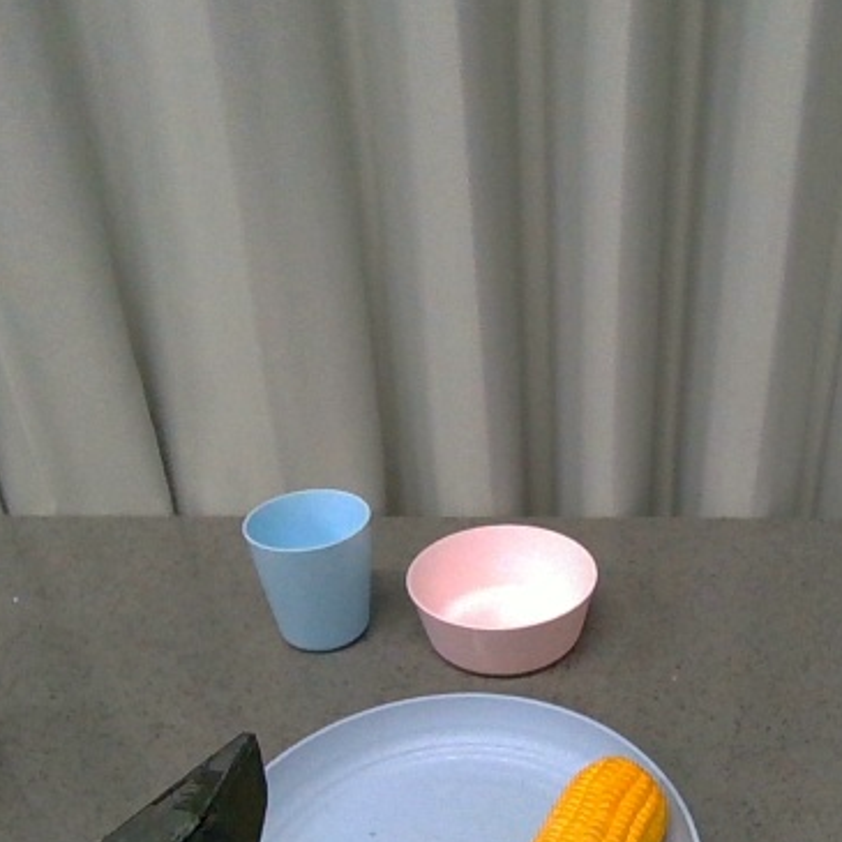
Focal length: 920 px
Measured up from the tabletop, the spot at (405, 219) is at 22.9 cm.
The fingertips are 28.0 cm off the tabletop.
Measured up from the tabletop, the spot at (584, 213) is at 23.1 cm.
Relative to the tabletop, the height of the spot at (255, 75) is 32.2 cm.
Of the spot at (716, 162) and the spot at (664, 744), the spot at (664, 744) is lower.
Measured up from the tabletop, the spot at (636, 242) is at 21.2 cm.
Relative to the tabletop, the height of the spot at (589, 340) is 14.1 cm.
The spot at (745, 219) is 22.7 cm above the tabletop.
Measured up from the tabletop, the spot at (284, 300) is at 18.1 cm.
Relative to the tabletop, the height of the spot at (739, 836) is 0.0 cm.
